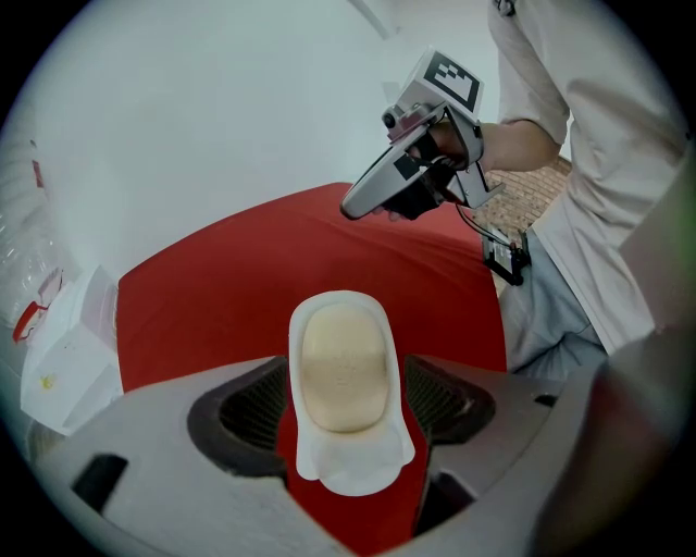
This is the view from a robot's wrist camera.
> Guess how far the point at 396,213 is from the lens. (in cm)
around 17.3 centimeters
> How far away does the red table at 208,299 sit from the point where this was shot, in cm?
around 21.5 centimeters
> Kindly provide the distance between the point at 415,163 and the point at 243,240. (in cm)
around 40.2 centimeters
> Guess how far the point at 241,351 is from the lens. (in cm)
around 16.2 centimeters
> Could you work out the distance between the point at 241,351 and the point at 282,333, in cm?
around 5.3 centimeters
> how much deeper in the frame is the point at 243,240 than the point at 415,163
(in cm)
around 24.3 centimeters
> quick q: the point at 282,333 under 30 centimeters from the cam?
yes
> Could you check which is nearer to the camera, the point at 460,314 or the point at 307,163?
the point at 460,314
